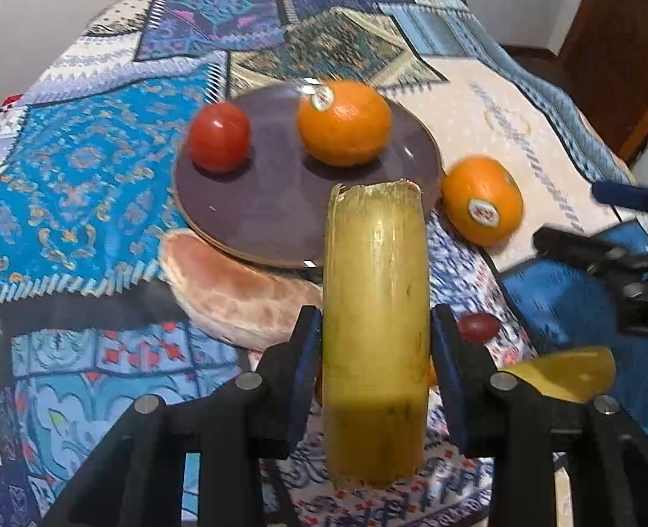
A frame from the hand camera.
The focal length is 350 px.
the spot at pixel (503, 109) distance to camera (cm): 30.9
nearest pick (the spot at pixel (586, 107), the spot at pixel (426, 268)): spot at pixel (426, 268)
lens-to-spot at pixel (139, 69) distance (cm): 32.4
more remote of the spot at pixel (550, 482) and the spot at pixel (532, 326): spot at pixel (532, 326)
